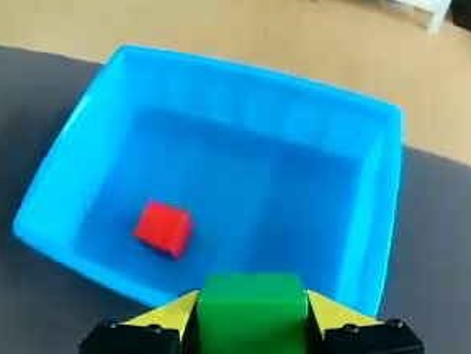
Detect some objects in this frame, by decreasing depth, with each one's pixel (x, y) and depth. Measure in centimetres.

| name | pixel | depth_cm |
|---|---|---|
| blue plastic bin | [273, 171] | 28.4 |
| red cube | [165, 228] | 22.7 |

